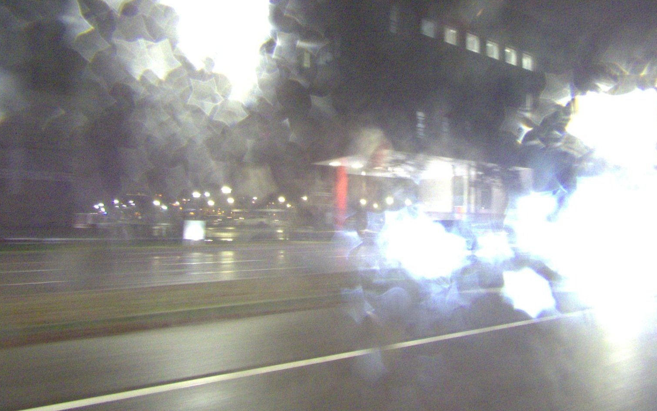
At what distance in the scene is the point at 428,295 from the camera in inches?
306

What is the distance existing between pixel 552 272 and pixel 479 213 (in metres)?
34.6

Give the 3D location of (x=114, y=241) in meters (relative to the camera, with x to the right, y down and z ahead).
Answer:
(-10.54, 1.71, 20.86)

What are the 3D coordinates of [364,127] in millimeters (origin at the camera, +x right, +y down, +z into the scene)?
(3277, -6728, 38463)

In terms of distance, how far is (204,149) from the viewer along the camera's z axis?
23150mm

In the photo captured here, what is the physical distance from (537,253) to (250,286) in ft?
33.0

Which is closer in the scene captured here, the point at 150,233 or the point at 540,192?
the point at 150,233

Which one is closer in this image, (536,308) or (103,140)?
(536,308)

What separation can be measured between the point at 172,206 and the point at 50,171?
1960cm

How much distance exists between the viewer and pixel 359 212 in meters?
35.1

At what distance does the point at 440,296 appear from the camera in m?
7.58

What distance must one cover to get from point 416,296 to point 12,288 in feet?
23.9

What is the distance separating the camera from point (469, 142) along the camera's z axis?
4258 centimetres

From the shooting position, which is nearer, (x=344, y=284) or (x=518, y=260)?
(x=344, y=284)

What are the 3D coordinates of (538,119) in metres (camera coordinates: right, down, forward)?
(24.11, -9.45, 49.38)

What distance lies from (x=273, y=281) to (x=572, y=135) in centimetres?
4083

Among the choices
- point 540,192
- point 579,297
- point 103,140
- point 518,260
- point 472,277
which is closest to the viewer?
point 579,297

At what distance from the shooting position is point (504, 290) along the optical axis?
846cm

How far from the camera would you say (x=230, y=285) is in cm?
703

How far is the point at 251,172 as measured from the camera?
31149 millimetres

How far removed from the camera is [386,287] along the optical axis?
7.66 metres

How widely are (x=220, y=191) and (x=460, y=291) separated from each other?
2390cm

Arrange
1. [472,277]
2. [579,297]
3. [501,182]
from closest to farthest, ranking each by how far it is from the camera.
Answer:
[579,297]
[472,277]
[501,182]
